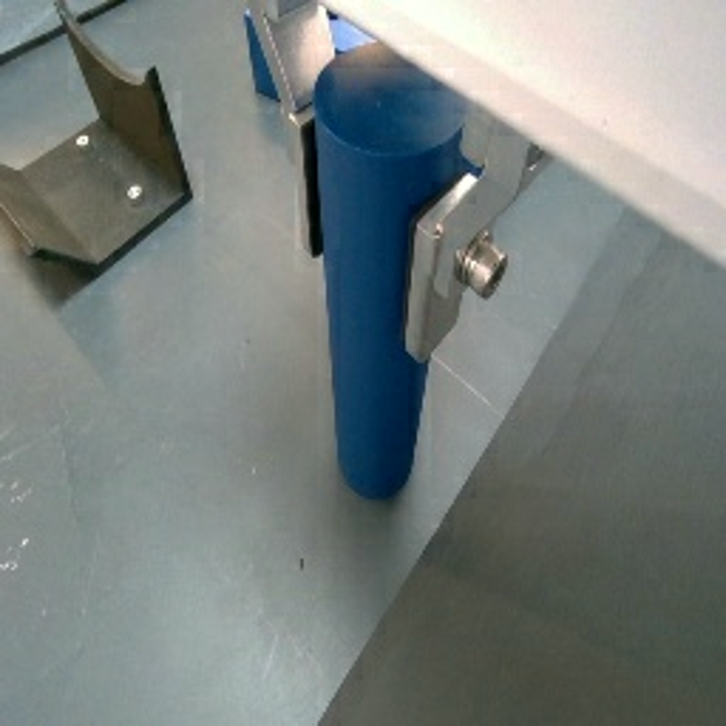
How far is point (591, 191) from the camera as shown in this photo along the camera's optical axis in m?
0.324

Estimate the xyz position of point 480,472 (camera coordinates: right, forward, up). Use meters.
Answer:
(0.061, 0.214, -0.040)

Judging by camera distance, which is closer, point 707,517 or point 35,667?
point 707,517

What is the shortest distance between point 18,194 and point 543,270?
35.8 centimetres

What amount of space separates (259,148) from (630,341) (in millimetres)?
282

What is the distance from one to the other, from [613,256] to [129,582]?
301mm

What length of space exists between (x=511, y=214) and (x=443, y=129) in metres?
0.228

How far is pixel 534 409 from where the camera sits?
0.220 meters

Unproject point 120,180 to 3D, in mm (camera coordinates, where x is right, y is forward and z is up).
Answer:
(-176, 331, 103)

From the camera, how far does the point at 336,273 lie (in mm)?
136

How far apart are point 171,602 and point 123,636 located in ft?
0.073

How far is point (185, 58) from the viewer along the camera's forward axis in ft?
1.393

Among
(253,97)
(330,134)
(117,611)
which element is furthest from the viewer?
(253,97)

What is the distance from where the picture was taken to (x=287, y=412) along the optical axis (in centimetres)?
24.6

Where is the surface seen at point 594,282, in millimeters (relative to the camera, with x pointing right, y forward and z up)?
(145, 267, 37)

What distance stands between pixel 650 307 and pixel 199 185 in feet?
0.987

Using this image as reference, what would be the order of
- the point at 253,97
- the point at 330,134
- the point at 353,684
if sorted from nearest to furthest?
1. the point at 330,134
2. the point at 353,684
3. the point at 253,97

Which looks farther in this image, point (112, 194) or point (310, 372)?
point (112, 194)

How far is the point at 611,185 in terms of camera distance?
0.210ft

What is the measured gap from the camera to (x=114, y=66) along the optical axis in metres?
0.307

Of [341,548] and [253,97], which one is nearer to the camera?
[341,548]

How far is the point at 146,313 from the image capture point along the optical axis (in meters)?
0.280

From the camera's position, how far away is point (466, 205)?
0.107 metres
